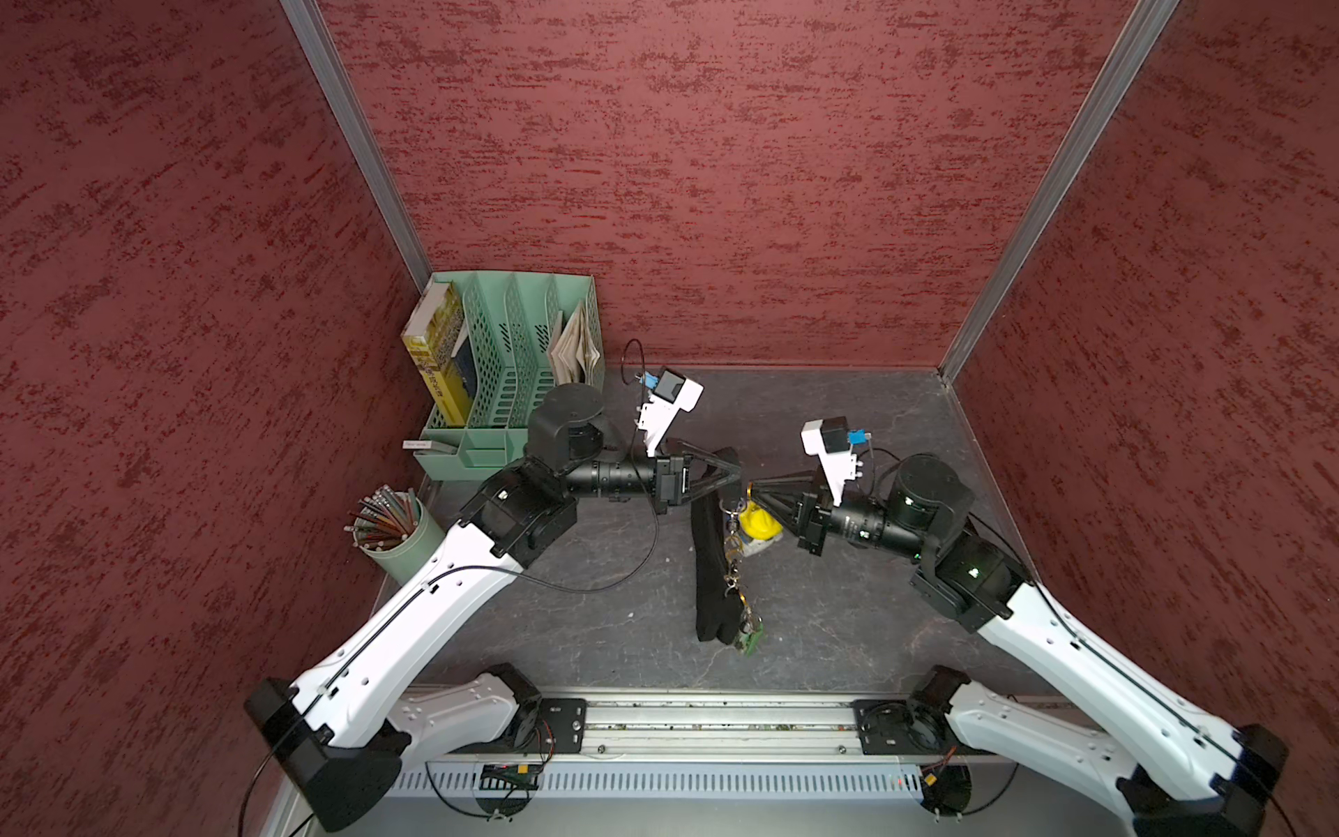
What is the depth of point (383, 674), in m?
0.394
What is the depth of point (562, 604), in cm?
87.4
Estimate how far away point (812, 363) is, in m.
1.265
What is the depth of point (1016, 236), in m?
0.977
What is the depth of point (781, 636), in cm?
84.4
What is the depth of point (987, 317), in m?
1.123
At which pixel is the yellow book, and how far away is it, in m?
(429, 337), 0.922 m
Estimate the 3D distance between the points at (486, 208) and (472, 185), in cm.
4.4
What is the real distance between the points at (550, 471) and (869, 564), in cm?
68.1
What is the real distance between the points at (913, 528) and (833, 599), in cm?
42.9
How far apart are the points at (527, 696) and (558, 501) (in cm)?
32.9
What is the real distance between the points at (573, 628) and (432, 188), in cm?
82.5
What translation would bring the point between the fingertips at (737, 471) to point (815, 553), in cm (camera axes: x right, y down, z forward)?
8.5, 8.9, -1.0
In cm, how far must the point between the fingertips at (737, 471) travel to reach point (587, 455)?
17.4
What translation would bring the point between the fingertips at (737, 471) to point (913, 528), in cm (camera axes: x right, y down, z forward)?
17.2, 5.1, -5.7
